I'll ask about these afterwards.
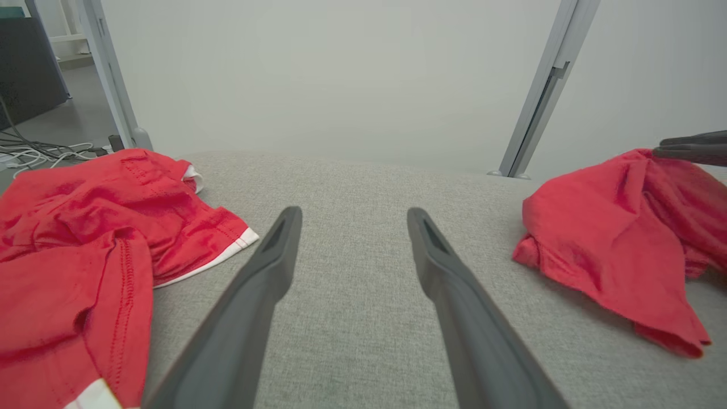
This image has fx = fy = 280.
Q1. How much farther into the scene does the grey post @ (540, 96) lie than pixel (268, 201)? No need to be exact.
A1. Depth difference is 308 mm.

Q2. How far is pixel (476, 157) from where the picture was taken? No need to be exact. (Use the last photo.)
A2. The depth is 700 mm.

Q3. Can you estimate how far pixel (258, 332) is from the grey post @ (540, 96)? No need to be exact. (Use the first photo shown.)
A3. Close to 735 mm.

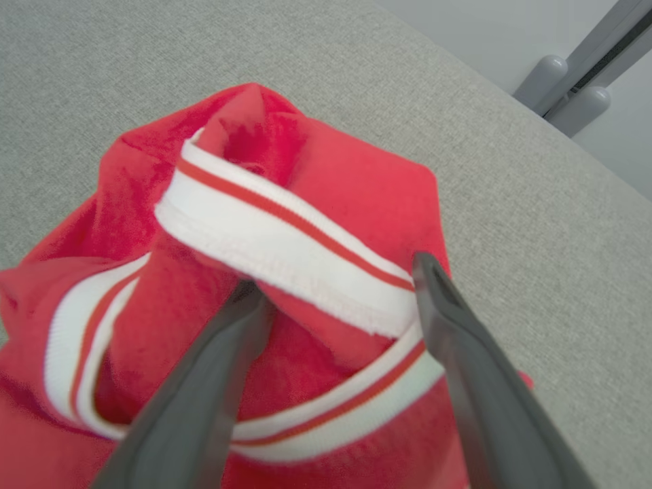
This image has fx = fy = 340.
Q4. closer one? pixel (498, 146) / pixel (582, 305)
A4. The nearer one is pixel (582, 305).

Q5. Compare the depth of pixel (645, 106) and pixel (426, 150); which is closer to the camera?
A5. Pixel (426, 150) sits closer.

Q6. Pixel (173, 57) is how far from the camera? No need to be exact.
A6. Somewhere near 218 mm.

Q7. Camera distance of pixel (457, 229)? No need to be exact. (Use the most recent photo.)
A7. Pixel (457, 229) sits about 192 mm away.

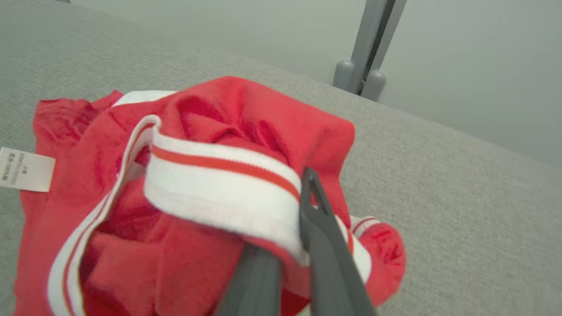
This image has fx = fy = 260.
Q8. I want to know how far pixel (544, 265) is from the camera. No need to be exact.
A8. Around 173 mm.

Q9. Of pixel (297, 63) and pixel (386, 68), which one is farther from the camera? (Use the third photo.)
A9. Pixel (297, 63), by depth.

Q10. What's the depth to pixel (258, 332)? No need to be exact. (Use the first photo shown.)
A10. Somewhere near 67 mm.

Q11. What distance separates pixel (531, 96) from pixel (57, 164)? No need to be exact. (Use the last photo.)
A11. Just about 656 mm.

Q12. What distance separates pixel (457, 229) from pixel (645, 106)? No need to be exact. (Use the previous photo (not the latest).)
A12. Roughly 419 mm in a straight line.

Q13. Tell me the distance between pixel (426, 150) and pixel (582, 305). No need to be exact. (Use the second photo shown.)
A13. About 132 mm apart.

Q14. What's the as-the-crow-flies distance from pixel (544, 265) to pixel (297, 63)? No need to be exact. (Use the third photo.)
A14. The distance is about 563 mm.

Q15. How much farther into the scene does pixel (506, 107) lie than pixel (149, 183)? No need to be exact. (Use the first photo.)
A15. That's about 395 mm.

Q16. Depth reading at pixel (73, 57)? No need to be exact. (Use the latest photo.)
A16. 306 mm or so.

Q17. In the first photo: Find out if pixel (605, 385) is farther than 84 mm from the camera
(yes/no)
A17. yes

